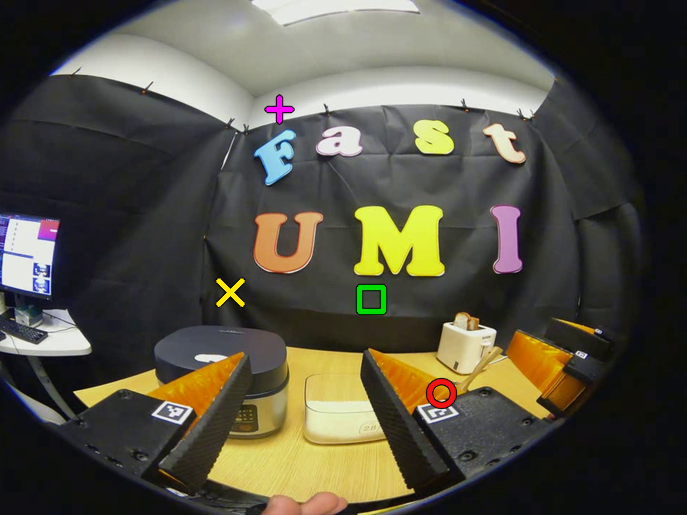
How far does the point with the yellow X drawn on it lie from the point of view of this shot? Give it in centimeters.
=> Approximately 91.5 centimetres.
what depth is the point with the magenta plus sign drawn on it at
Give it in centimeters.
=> Approximately 142.9 centimetres.
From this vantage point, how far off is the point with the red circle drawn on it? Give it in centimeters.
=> Approximately 8.6 centimetres.
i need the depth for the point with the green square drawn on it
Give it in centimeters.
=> Approximately 80.7 centimetres.
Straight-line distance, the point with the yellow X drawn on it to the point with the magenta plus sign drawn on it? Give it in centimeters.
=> Approximately 165.0 centimetres.
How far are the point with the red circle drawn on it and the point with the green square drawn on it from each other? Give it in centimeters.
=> Approximately 72.9 centimetres.
